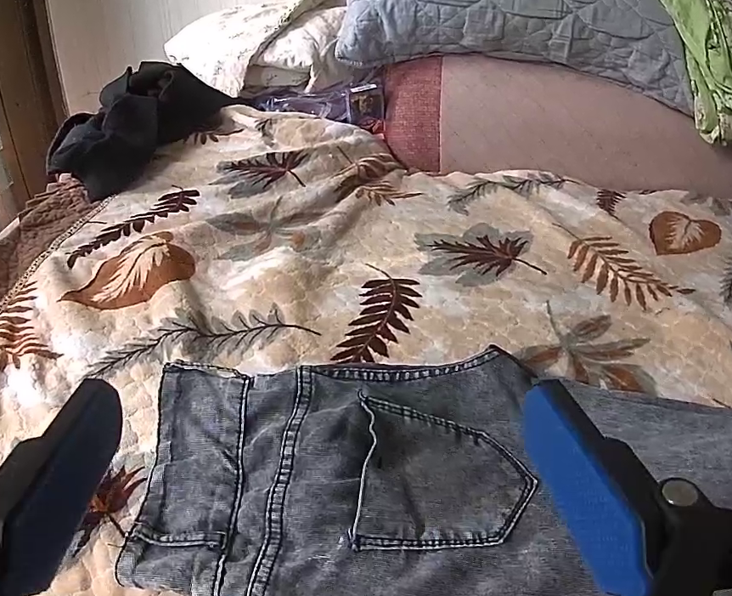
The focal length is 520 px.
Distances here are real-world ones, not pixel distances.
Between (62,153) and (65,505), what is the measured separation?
862 millimetres

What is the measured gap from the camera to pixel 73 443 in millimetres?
91

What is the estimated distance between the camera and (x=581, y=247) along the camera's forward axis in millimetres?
616

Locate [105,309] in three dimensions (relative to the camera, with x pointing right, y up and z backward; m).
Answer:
(-0.279, -0.017, -0.514)

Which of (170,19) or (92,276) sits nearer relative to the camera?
(92,276)

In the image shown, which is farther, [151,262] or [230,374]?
[151,262]

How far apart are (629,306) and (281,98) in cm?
64.5

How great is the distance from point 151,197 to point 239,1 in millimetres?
587

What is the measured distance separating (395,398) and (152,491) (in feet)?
0.641

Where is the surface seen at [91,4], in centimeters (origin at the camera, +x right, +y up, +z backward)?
(-69.3, 73.6, -103.7)

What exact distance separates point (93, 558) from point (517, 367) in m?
0.372

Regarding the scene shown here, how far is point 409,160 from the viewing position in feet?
2.785

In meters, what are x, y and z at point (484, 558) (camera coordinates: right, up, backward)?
(0.078, -0.167, -0.300)

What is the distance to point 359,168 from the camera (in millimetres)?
764

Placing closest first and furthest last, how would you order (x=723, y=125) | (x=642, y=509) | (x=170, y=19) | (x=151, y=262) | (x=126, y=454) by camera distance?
1. (x=642, y=509)
2. (x=126, y=454)
3. (x=151, y=262)
4. (x=723, y=125)
5. (x=170, y=19)

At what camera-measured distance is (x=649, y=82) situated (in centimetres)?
69.6

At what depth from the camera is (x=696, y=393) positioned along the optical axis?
16.96 inches

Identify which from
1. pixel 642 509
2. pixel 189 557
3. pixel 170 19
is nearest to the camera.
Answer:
pixel 642 509

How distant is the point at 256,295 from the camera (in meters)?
0.530

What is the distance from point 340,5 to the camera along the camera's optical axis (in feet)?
2.822

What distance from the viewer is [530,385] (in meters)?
0.440

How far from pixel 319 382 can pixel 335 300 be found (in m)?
0.162

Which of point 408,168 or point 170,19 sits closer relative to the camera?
point 408,168
